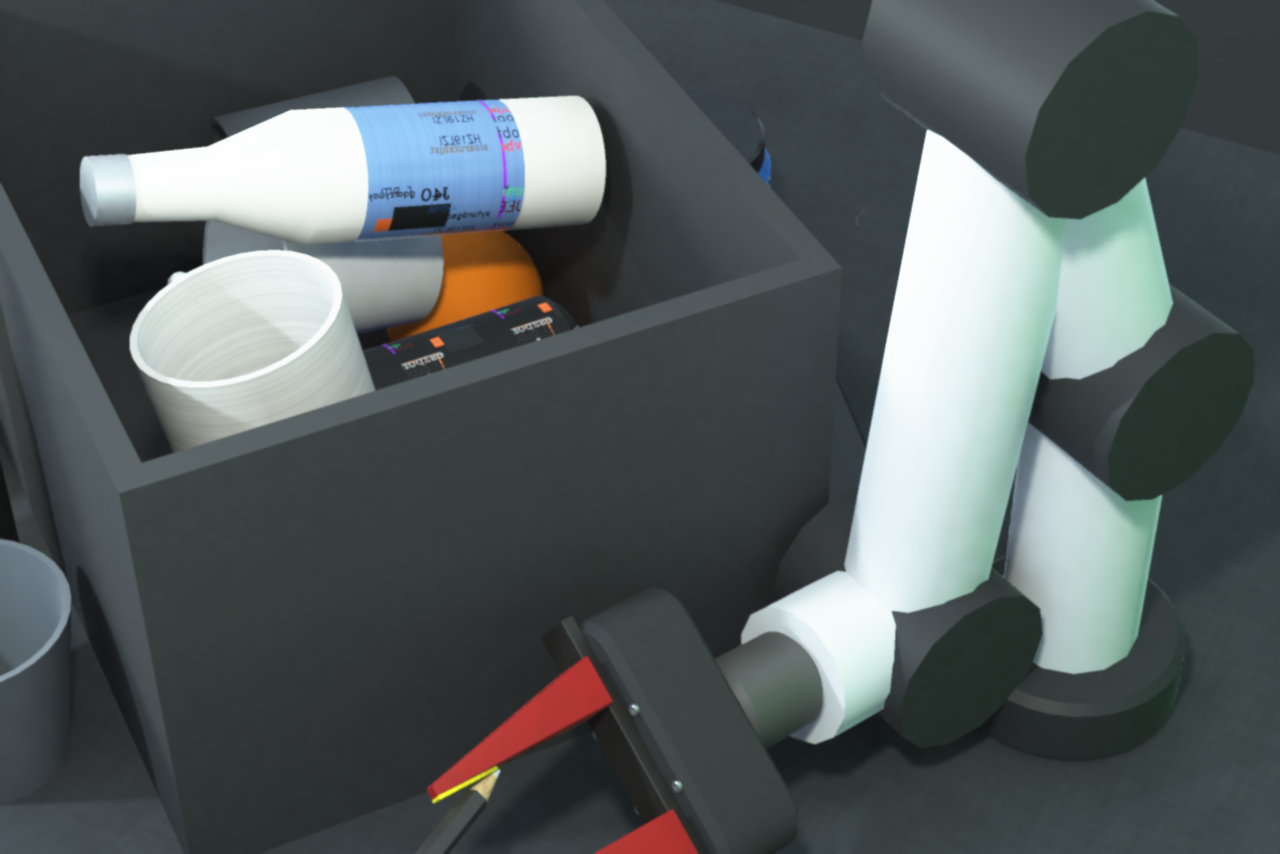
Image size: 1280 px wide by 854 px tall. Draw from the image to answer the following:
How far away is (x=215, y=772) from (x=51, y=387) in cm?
17.0

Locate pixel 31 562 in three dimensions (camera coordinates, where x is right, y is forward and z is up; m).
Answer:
(-0.262, 1.090, -0.058)

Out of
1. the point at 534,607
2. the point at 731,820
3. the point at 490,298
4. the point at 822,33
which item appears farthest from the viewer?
the point at 822,33

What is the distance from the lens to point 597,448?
1.015 m

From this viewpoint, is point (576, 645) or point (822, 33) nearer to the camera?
point (576, 645)

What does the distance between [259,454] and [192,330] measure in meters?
0.141

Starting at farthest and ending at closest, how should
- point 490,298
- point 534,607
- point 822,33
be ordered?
point 822,33, point 490,298, point 534,607

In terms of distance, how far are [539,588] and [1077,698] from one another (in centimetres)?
23.8

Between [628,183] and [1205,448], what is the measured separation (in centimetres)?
30.4

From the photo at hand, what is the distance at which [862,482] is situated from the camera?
102.9 centimetres

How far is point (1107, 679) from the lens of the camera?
1096 millimetres

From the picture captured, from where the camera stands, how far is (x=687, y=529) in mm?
1069

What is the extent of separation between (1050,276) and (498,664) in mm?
298

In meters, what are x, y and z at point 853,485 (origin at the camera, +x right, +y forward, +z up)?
(0.104, 1.230, -0.028)

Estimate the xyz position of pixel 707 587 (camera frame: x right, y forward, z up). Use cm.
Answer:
(2.9, 109.8, -7.0)

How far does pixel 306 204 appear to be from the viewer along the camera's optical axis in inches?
43.36

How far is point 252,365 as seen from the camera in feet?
3.558

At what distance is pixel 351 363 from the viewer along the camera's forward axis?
3.351 feet

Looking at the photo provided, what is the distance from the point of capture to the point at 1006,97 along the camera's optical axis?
842 mm

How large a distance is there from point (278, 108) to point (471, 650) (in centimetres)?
35.1

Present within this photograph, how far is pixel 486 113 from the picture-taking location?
3.748 ft

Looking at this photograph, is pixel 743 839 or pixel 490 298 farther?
pixel 490 298
